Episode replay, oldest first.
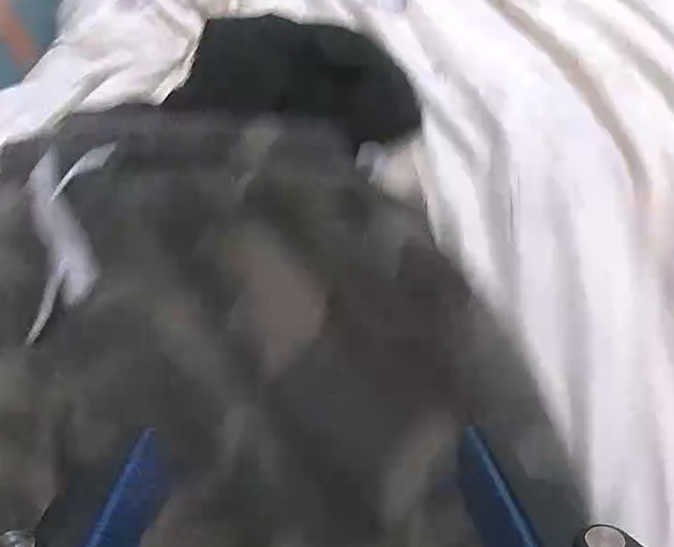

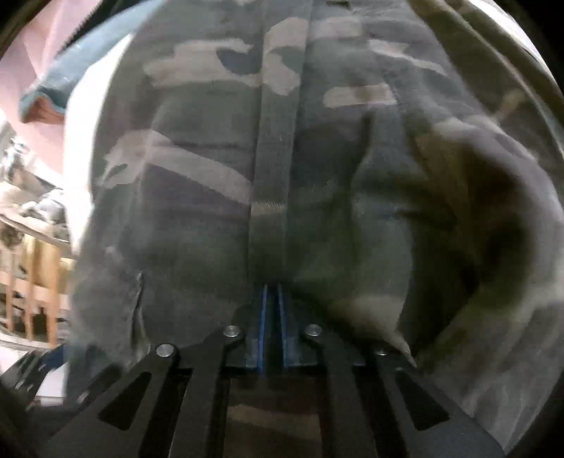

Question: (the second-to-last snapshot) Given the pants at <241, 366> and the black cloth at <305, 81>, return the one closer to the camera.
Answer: pants

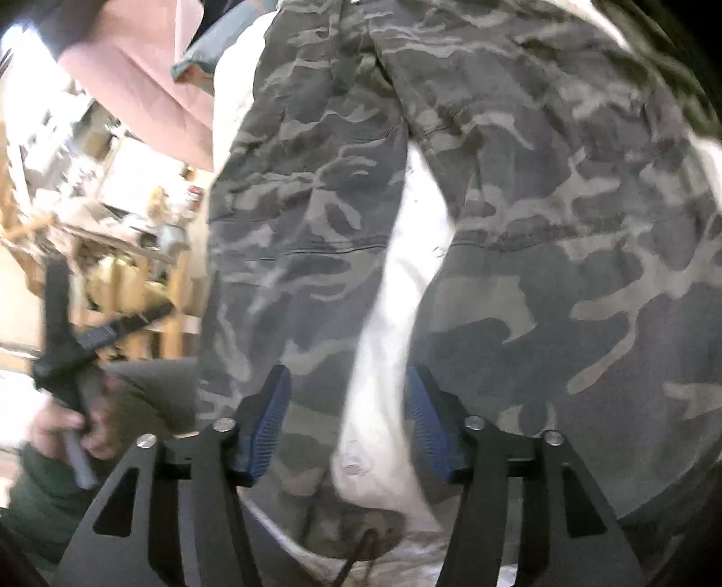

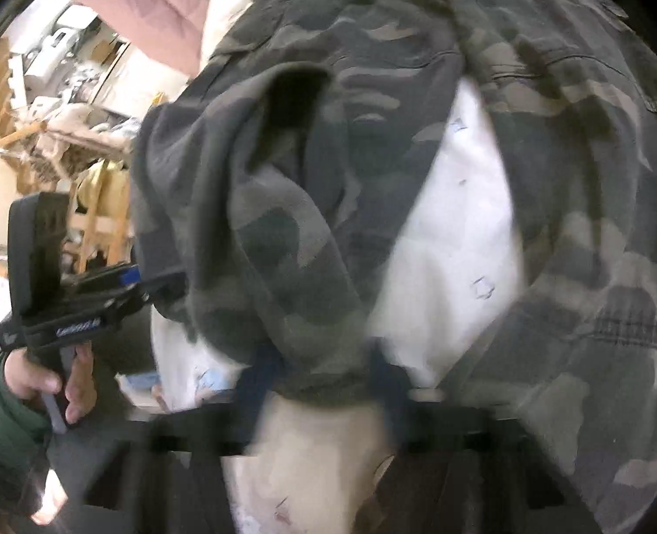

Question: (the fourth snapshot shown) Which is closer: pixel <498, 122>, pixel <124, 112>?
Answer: pixel <498, 122>

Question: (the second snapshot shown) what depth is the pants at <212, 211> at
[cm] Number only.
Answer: 11.0

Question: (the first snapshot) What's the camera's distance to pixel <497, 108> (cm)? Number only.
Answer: 36.8

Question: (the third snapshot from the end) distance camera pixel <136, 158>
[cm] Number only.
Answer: 11.7

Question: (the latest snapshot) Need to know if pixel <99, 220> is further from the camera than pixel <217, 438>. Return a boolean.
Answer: True

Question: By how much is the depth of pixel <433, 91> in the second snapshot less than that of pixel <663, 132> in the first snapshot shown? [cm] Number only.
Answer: 21.1

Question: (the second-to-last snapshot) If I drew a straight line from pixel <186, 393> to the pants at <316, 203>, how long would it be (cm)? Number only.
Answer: 33.4

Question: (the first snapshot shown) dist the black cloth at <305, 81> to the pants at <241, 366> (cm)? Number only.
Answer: 24.4

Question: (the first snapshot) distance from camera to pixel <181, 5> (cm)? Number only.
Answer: 65.4

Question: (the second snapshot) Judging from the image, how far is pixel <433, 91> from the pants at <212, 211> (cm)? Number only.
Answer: 16.6

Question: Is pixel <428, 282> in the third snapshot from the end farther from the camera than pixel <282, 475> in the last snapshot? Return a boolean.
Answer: False

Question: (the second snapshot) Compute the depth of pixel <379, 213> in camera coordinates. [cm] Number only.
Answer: 9.5

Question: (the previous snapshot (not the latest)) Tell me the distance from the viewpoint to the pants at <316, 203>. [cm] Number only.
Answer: 24.7

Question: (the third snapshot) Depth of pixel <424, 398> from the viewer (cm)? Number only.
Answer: 9.8

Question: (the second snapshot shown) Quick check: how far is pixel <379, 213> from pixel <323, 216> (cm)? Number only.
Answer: 2.8

